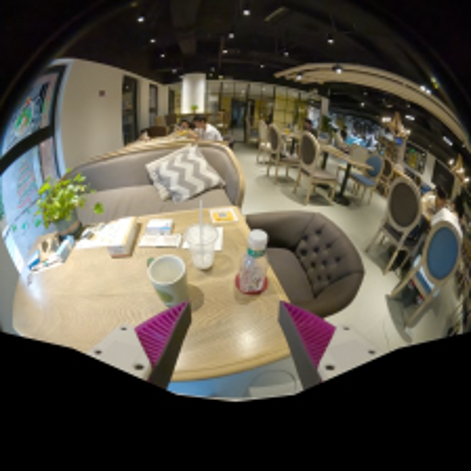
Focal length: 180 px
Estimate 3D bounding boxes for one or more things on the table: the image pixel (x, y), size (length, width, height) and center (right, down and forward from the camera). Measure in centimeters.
1. clear plastic cup: [200, 240]; [7.9, 6.1, 10.9]; [-8.6, 4.0, 48.8] cm

